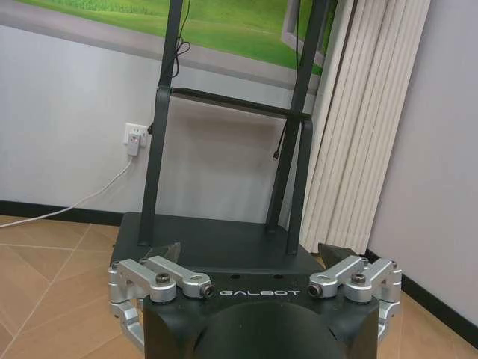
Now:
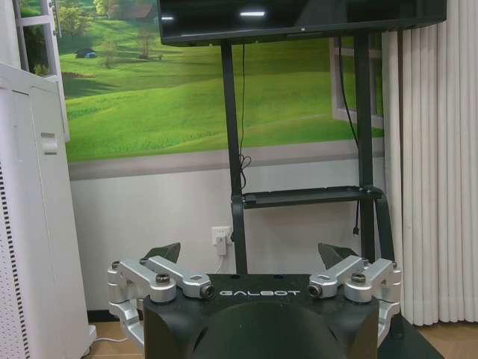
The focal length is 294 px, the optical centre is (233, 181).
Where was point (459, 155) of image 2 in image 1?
[378, 107]
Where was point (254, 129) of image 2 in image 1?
[197, 23]
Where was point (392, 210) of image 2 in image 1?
[312, 144]
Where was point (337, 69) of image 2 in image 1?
out of view
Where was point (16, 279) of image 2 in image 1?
out of view
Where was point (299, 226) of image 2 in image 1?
[221, 145]
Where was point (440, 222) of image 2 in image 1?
[347, 164]
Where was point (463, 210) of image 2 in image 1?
[367, 157]
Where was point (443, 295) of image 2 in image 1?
[332, 229]
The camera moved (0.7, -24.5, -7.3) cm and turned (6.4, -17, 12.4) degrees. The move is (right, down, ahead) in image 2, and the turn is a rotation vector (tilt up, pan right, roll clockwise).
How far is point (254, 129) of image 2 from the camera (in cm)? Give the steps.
In image 1: (197, 23)
Lens distortion: small
With the camera's turn undone = (197, 23) rotated by (-6.4, 17, -12.4) degrees = (256, 65)
Shift in y = 65 - 129 = -64 px
Pixels from centre = 65 - 181 = -116 px
Depth = (focal length * move down - pixels from centre * move ahead) / shift = (294 * (-24.5) - (-116) * (-7.3)) / (-64) = (-7203 - 846.8) / (-64) = -8049.8 / (-64) = 125.8 cm
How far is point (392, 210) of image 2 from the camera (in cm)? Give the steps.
In image 1: (312, 144)
Lens distortion: small
With the camera's turn undone = (312, 144) rotated by (-6.4, 17, -12.4) degrees = (407, 146)
Shift in y = 146 - 210 = -64 px
Pixels from centre = 146 - 181 = -35 px
Depth = (focal length * move down - pixels from centre * move ahead) / shift = (294 * (-24.5) - (-35) * (-7.3)) / (-64) = (-7203 - 255.5) / (-64) = -7458.5 / (-64) = 116.5 cm
